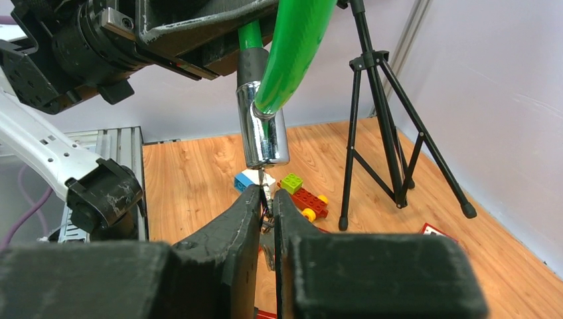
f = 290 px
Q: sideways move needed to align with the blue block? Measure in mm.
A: 74 mm left to line up with the blue block.
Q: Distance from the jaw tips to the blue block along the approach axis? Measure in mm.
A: The blue block: 255 mm.
